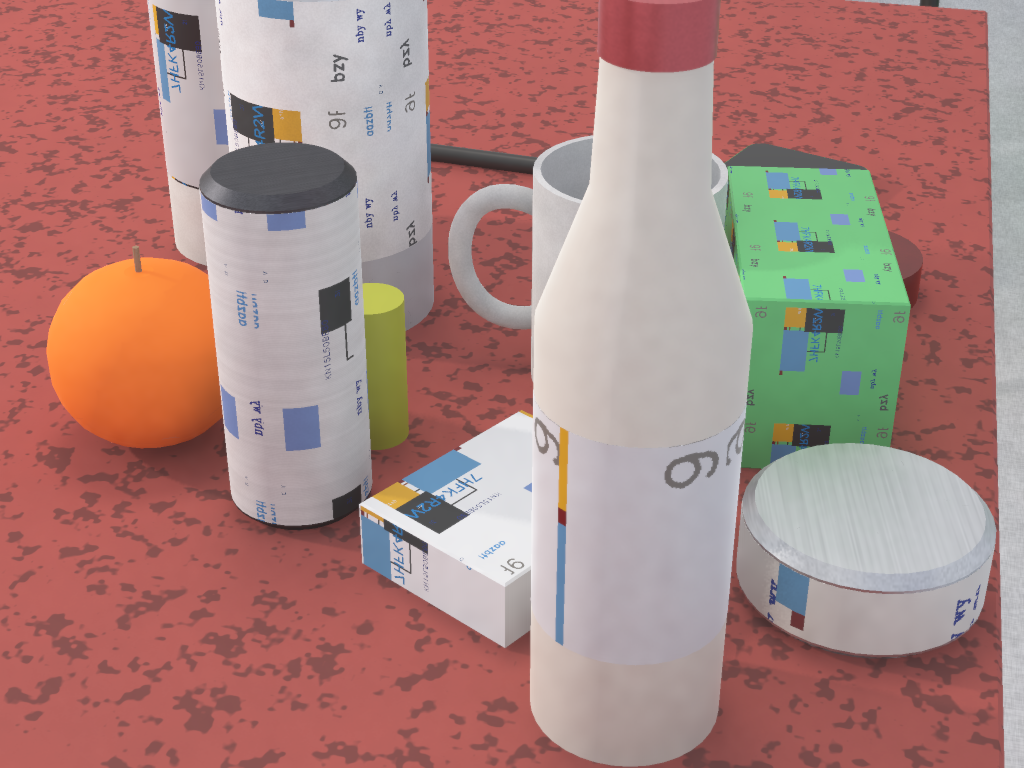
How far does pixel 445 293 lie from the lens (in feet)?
2.47

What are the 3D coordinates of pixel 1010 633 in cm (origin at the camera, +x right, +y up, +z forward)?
(58.8, -29.4, 189.4)

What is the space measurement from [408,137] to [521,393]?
11.8 centimetres

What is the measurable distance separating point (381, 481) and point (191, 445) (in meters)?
0.08

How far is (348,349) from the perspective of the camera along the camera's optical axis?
561 mm

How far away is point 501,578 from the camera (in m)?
0.52

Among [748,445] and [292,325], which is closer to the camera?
[292,325]

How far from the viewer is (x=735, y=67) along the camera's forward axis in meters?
1.02

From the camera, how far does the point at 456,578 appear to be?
0.54m

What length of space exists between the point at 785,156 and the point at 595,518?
0.48m

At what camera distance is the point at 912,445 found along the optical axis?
0.64 m

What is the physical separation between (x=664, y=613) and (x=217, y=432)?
25.4 centimetres

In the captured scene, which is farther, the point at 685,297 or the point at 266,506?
the point at 266,506

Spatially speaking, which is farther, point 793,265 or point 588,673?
point 793,265

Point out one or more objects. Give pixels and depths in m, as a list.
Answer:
- can (865,550): 0.523 m

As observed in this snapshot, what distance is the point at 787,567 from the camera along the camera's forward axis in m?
0.52

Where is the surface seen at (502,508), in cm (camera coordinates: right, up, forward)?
(-0.3, -4.3, 55.6)

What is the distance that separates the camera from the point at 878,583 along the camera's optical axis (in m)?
0.51
